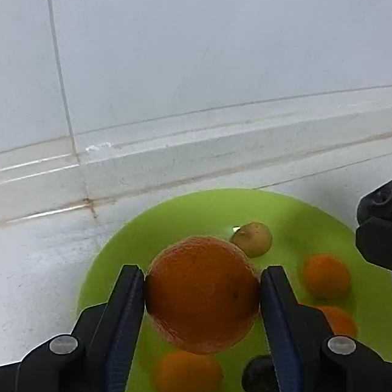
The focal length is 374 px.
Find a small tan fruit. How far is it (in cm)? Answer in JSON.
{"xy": [252, 238], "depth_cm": 26.1}
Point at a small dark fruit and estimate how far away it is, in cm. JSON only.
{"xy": [261, 377], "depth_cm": 18.4}
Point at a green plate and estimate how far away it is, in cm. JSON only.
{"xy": [376, 303], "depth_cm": 23.2}
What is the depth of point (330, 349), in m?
0.074
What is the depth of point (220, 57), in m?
0.286
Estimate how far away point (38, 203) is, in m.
0.295
